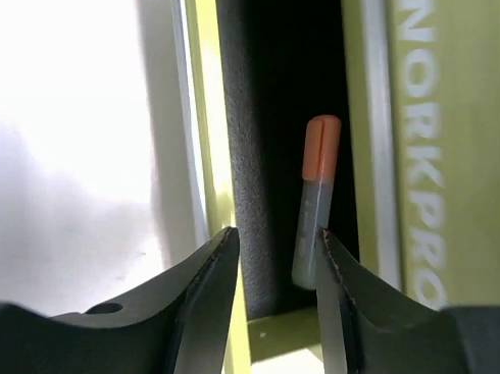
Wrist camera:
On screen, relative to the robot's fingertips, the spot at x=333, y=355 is lower.
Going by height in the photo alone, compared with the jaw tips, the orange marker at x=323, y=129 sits higher.
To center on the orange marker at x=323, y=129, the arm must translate right.
